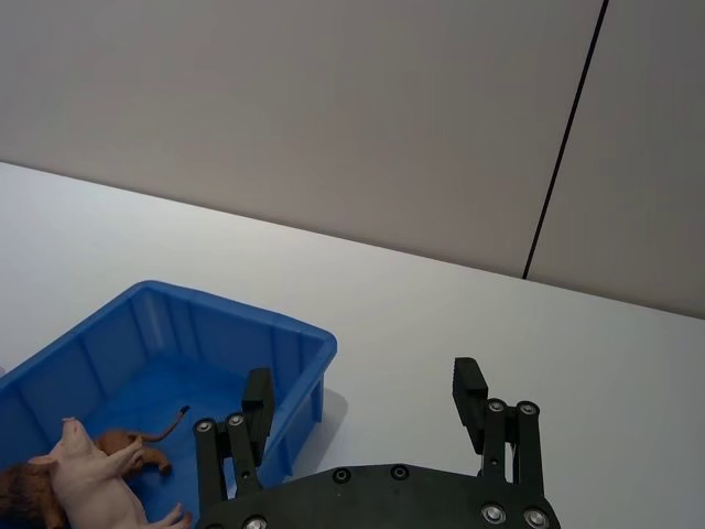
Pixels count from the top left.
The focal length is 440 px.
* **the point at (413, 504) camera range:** 104 millimetres
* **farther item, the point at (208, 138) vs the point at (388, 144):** the point at (208, 138)
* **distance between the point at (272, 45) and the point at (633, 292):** 481 millimetres
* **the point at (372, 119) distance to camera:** 486 millimetres
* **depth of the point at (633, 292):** 462 millimetres
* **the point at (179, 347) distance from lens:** 374 millimetres
